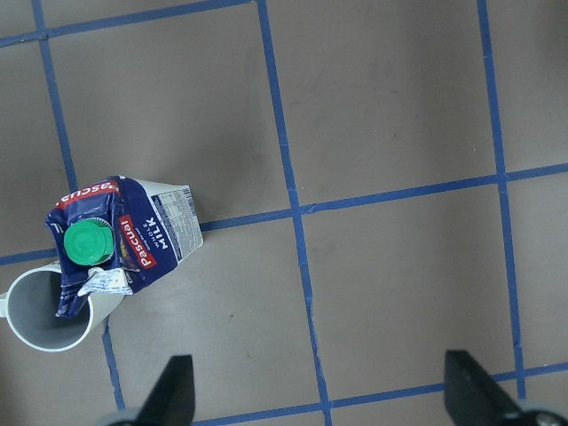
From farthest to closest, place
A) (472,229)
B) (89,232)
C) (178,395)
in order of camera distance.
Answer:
(472,229)
(89,232)
(178,395)

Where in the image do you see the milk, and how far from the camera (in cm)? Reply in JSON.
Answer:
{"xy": [125, 234], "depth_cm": 30.3}

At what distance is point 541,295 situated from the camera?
487mm

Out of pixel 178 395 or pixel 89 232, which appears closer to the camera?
pixel 178 395

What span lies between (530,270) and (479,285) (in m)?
0.062

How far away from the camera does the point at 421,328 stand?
1.606 feet

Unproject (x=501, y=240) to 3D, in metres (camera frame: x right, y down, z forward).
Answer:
(0.248, 0.036, 0.479)

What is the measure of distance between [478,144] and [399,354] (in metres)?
0.264

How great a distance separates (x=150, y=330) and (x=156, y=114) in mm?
253

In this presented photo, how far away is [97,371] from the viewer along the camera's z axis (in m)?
0.493

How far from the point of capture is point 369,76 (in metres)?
0.456

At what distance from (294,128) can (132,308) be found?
283 mm

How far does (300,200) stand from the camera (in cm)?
47.1

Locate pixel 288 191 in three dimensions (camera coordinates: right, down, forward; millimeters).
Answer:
(0, -22, 470)

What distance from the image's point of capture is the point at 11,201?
1.539ft

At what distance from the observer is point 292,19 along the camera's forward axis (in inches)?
17.64

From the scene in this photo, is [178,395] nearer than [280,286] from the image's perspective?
Yes

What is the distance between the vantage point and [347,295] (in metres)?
0.484
